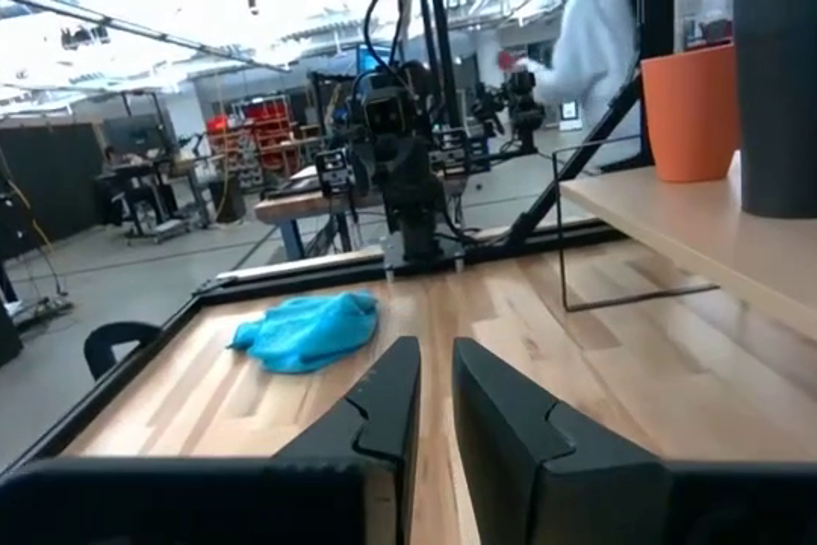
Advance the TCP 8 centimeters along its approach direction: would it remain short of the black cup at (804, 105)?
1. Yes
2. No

1

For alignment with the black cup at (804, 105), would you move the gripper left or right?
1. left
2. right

2

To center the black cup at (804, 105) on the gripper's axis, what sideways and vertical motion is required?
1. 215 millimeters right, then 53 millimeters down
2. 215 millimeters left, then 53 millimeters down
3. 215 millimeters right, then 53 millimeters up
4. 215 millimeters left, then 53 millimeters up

3

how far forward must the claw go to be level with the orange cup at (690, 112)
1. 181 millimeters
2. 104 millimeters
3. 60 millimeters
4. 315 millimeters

4

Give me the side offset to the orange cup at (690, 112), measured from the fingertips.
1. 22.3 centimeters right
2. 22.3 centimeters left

1

